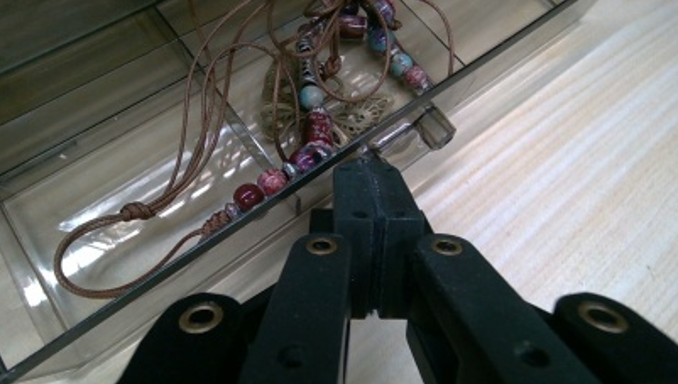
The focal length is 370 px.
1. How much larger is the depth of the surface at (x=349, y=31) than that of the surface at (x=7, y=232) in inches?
1.3 in.
